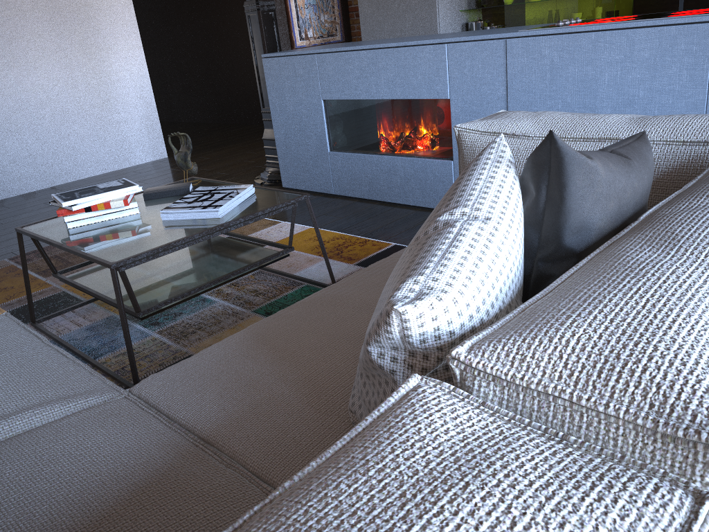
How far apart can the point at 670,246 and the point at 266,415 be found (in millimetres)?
640

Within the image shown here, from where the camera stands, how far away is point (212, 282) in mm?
2022

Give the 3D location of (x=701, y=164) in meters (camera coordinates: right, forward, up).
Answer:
(0.75, 1.33, 0.23)

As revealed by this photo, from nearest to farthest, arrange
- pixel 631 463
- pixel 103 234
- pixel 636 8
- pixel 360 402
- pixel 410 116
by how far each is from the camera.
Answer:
1. pixel 631 463
2. pixel 360 402
3. pixel 103 234
4. pixel 410 116
5. pixel 636 8

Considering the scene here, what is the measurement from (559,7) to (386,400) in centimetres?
526

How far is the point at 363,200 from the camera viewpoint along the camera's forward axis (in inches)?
140

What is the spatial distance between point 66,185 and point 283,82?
2.37 m

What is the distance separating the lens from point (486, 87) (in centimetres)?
275

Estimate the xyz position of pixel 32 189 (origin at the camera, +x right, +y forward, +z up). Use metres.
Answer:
(-2.57, 4.91, 0.64)

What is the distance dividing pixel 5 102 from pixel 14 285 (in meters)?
2.49

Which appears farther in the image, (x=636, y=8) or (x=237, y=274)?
(x=636, y=8)

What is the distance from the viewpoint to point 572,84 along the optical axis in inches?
97.5

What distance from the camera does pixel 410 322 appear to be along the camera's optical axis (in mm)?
621

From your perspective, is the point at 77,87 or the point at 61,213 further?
the point at 77,87

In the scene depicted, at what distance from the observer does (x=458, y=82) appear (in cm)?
284

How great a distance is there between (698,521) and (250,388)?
31.4 inches

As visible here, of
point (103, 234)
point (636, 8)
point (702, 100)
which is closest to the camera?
point (103, 234)

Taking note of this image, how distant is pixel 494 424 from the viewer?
0.50m

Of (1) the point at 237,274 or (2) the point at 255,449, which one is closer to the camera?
(2) the point at 255,449

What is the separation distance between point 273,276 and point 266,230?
0.67 metres

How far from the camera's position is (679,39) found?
2161 mm

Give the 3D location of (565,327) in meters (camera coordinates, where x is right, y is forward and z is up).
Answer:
(0.20, 0.58, -0.05)

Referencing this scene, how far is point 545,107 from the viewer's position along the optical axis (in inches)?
102
